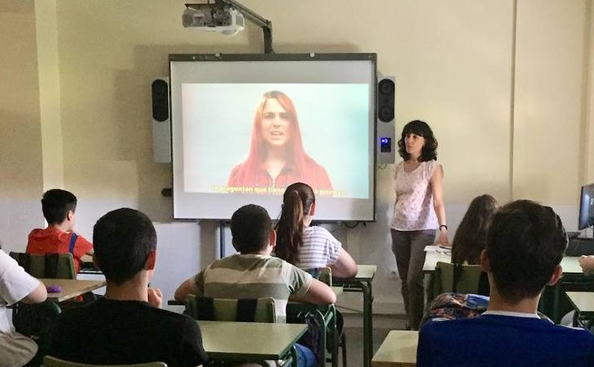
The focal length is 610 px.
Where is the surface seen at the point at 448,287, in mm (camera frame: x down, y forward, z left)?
(530, 3030, -771)

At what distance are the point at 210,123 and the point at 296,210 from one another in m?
2.36

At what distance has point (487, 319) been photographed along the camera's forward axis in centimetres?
146

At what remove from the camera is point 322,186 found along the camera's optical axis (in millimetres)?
5128

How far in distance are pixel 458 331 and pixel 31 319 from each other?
238 centimetres

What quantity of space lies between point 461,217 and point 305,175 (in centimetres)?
135

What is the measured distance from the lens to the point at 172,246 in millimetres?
5489

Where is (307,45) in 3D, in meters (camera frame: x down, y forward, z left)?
(-1.16, 5.17, -0.10)

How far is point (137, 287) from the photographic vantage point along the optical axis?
6.04 ft

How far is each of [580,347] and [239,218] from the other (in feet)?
4.95

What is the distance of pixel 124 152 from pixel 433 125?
106 inches

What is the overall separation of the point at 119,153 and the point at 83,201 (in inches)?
21.4

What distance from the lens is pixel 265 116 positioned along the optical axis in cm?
521

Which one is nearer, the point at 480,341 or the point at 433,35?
the point at 480,341

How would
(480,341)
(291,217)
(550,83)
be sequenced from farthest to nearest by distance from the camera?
(550,83) > (291,217) > (480,341)

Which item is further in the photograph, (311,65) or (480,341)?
(311,65)

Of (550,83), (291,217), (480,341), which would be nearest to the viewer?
(480,341)

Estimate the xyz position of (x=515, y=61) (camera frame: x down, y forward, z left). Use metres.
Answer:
(-1.00, 4.83, -1.78)

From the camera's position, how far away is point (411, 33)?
498 cm

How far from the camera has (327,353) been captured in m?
3.61

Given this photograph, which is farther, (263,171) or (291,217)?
(263,171)

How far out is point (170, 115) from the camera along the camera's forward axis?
17.4ft

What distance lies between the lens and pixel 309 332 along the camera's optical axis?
9.12ft
